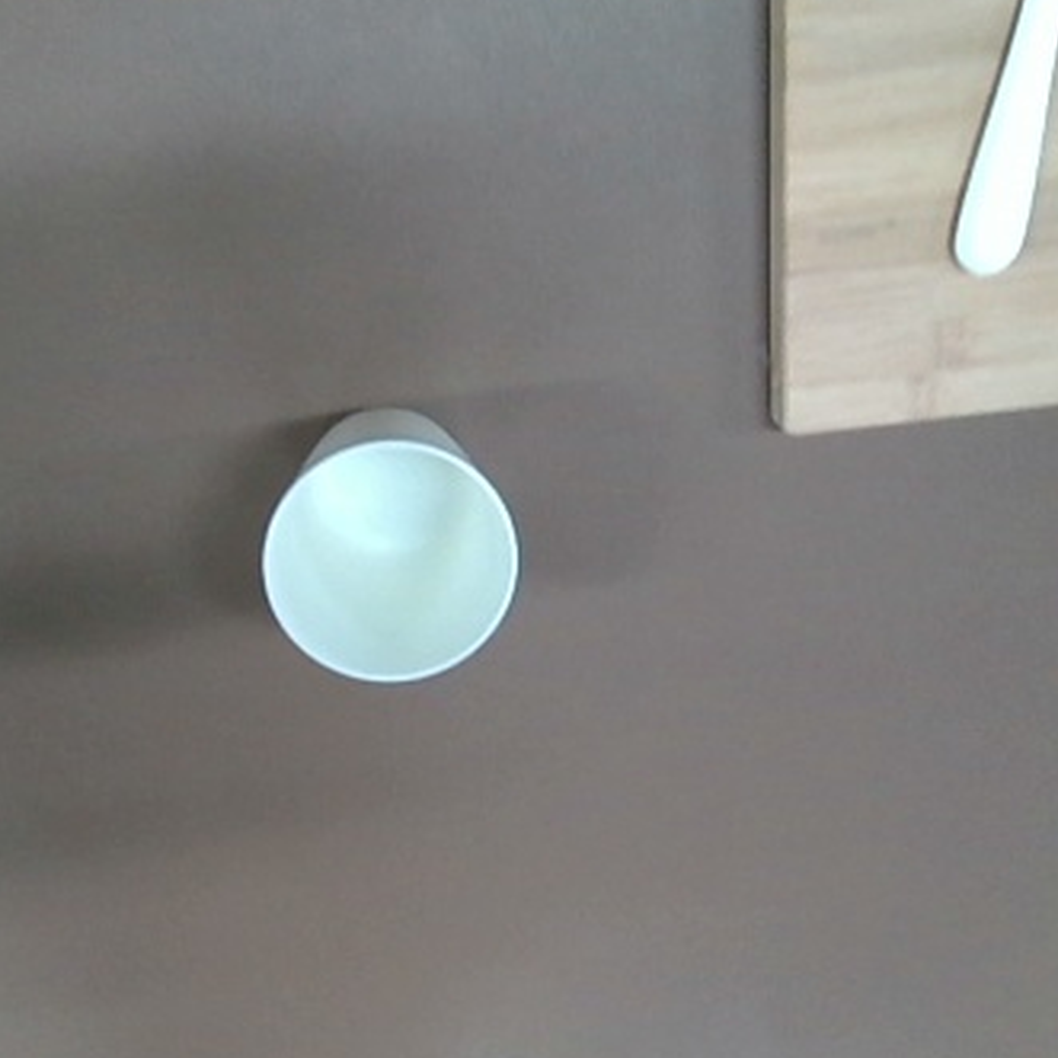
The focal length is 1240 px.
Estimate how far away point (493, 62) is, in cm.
38.6
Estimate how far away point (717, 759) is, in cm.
50.4
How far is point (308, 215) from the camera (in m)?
0.402
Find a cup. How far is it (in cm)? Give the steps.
Pixel: (394, 541)
Edges: (297, 645), (475, 467)
Apparent span = √((475 − 297)² + (645 − 467)²) = 252 px
Physical span ≈ 8.3 cm
Distance = focal length × physical span / apparent span = 1240 × 8.3 / 252 = 40.8 cm
